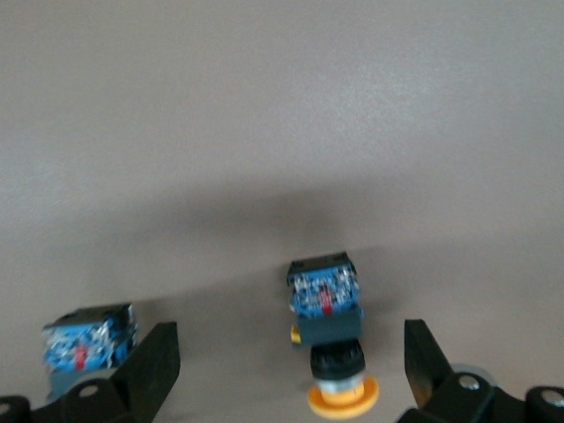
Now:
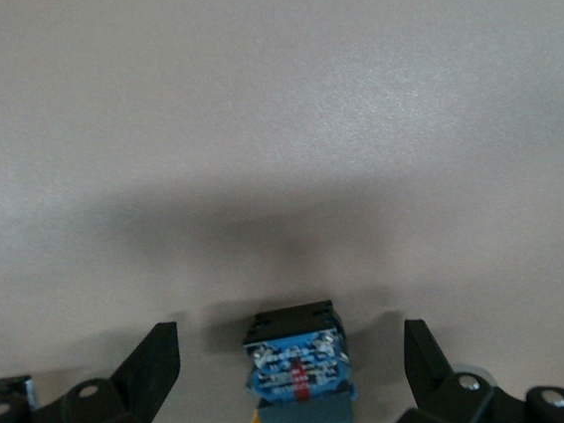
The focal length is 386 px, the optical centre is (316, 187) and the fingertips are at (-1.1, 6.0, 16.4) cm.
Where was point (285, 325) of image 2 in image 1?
[315, 265]
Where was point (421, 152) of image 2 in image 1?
[412, 146]
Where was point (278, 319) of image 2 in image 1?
[308, 263]
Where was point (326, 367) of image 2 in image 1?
[344, 292]
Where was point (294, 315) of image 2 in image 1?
[320, 260]
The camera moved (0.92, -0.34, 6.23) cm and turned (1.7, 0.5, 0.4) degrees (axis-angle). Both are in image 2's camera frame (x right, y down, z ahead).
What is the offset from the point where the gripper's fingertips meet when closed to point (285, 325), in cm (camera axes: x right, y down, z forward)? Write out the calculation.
Match in image 1: (315, 265)
Lens distortion: small
Corrected for the turn = (315, 265) rotated by (-1.7, -0.5, -0.4) degrees = (312, 277)
Parallax in y = 277 − 325 = -48 px
Pixels from centre = 277 − 187 = 90 px
Depth = (focal length × move down − pixels from centre × move ahead) / parallax = (386 × (-0.34) − 90 × 6.23) / (-48) = (-131.24 − 560.7) / (-48) = -691.94 / (-48) = 14.4 cm
Right of the camera = (x − centre x) × depth / focal length = (285 − 316) × 14.4 / 386 = -1.2 cm
Down from the camera = (y − centre y) × depth / focal length = (325 − 187) × 14.4 / 386 = 5.1 cm
From the fingertips = (right, down, depth) − fingertips = (-1.2, 5.1, 14.4) − (-1.1, 6.0, 16.4) = (-0.1, -0.9, -2.0) cm
Between the fingers? maybe
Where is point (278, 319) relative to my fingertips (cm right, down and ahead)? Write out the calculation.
Match in image 1: (308, 263)
Lens distortion: small
Corrected for the turn = (308, 263) rotated by (-1.7, -0.5, -0.4) degrees = (305, 275)
Parallax in y = 275 − 319 = -44 px
Pixels from centre = 275 − 187 = 88 px
Depth = (focal length × move down − pixels from centre × move ahead) / parallax = (386 × (-0.34) − 88 × 6.23) / (-44) = (-131.24 − 548.24) / (-44) = -679.48 / (-44) = 15.4 cm
Right of the camera = (x − centre x) × depth / focal length = (278 − 316) × 15.4 / 386 = -1.5 cm
Down from the camera = (y − centre y) × depth / focal length = (319 − 187) × 15.4 / 386 = 5.3 cm
From the fingertips = (right, down, depth) − fingertips = (-1.5, 5.3, 15.4) − (-1.1, 6.0, 16.4) = (-0.4, -0.7, -1.0) cm
Between the fingers? yes
